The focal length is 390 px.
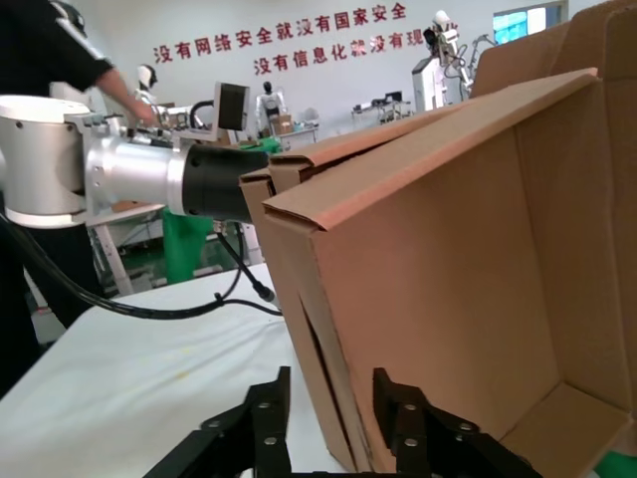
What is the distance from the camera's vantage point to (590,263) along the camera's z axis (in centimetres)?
24.9

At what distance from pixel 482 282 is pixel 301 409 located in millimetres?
238

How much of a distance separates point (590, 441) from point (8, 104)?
54.4cm

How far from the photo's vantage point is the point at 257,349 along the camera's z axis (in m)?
0.521

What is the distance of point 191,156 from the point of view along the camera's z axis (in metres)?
0.388

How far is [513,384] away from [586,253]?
106 mm

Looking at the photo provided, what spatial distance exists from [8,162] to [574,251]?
0.485 metres

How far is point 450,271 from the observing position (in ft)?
0.809

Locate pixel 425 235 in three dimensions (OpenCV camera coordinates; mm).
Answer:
(63, -3, 235)

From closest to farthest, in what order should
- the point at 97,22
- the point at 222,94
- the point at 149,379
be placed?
the point at 222,94, the point at 149,379, the point at 97,22

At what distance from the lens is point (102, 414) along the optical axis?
446mm

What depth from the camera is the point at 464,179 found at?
24.6 centimetres

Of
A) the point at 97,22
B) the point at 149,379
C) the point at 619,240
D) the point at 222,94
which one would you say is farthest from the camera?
the point at 97,22

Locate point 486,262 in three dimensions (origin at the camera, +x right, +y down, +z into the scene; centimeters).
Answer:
(11.1, 1.4, 26.0)

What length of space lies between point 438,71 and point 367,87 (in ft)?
2.862

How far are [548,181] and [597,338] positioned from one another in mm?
113

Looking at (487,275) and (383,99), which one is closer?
(487,275)

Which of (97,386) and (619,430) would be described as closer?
(619,430)

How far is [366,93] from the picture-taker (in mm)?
4914

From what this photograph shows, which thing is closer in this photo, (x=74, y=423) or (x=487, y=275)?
(x=487, y=275)

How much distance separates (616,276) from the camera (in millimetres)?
238

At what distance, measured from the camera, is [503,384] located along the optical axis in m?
0.276

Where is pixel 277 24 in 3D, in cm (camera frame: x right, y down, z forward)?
(-51.3, -256.3, 458.5)
